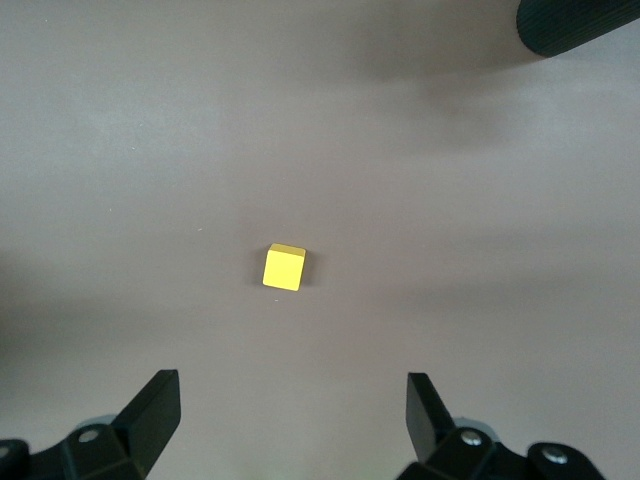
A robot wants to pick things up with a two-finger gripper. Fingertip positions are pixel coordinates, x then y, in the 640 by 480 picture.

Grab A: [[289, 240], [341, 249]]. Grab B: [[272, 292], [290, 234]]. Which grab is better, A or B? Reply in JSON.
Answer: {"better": "B", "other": "slips"}

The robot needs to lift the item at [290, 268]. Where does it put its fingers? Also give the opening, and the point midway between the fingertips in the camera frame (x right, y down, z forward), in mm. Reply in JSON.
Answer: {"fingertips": [[261, 260], [309, 269]], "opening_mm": 69, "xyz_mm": [-53, 33, 552]}

